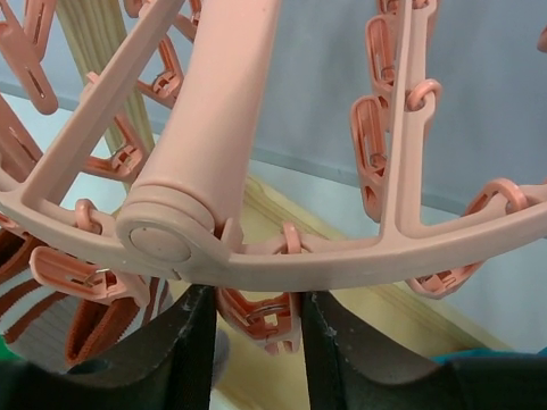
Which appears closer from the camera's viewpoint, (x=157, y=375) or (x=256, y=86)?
(x=157, y=375)

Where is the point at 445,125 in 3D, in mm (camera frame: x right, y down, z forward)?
(216, -100, 567)

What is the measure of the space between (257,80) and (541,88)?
1.547 feet

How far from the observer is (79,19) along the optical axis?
33.5 centimetres

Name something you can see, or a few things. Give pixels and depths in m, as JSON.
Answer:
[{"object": "peg", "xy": [259, 314], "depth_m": 0.139}]

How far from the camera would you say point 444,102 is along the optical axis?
0.541m

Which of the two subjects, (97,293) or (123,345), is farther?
(97,293)

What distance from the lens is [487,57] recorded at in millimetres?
481

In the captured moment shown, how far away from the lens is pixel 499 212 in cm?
11.7

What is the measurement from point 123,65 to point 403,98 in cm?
11.0

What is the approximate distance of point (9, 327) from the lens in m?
0.226

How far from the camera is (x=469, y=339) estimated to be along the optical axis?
499 mm

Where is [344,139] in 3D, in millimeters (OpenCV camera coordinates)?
(99, -93, 636)

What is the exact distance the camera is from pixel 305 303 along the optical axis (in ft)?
0.416

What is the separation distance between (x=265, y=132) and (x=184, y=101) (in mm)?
554

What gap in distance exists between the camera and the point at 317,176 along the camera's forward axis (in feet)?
2.207

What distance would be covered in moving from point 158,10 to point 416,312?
17.94 inches

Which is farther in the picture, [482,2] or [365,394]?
[482,2]
